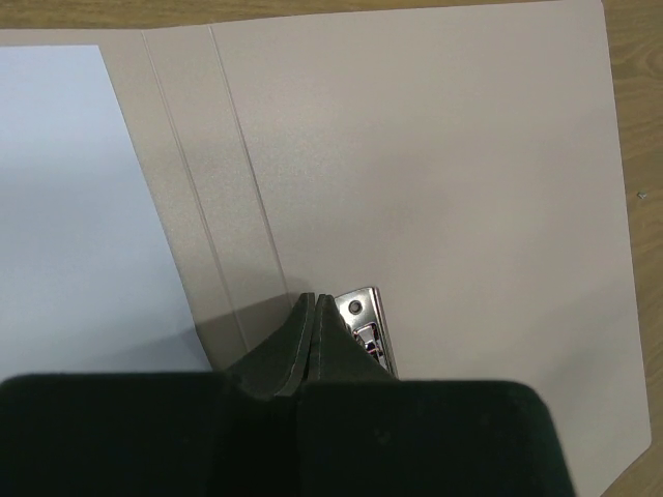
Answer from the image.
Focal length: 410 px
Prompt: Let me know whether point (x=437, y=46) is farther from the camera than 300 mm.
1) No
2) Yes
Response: 1

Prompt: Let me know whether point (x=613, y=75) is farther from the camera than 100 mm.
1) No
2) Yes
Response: 2

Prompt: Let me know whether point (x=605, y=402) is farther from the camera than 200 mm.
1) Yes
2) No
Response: 1

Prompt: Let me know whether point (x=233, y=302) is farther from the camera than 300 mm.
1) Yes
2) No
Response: 2

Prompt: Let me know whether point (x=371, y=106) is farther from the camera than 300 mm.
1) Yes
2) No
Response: 2

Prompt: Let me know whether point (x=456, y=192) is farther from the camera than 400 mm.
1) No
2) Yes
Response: 1

